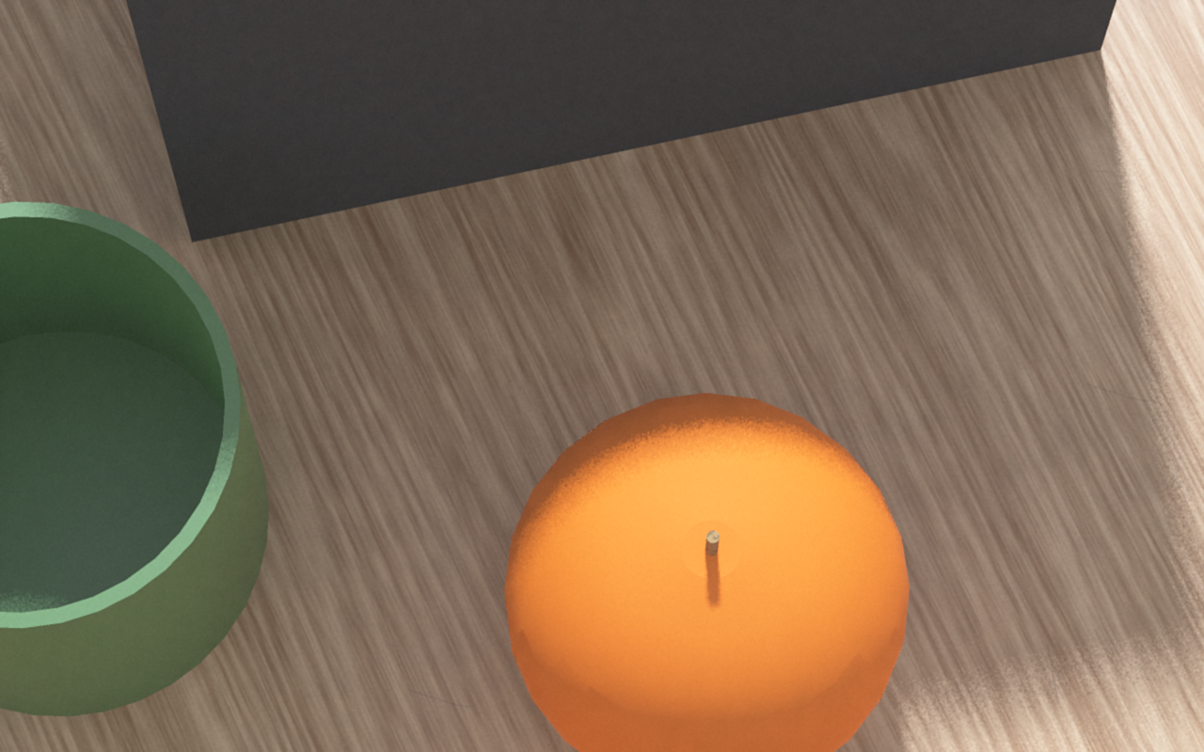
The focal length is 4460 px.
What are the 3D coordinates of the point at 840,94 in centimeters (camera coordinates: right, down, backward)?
(5.1, -6.0, -95.2)

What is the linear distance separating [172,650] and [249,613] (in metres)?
0.031

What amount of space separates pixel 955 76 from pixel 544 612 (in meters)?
0.168

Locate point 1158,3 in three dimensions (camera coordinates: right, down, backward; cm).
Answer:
(12.1, -8.1, -96.5)

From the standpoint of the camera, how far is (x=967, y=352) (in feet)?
3.094

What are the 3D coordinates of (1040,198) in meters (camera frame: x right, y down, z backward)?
(0.094, -0.038, -0.953)

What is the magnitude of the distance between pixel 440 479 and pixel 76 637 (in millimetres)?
107

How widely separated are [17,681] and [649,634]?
0.429 feet

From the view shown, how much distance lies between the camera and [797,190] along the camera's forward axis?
3.127 feet

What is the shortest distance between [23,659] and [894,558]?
0.171m

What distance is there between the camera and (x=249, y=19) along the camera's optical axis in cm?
83.4

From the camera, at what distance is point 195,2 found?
0.820 metres

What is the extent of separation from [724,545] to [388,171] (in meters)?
0.129

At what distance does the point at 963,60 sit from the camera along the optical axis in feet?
3.112

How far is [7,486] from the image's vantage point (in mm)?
930

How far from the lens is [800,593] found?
2.806 feet

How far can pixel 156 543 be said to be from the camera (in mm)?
926

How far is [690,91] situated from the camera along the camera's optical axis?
92.9cm
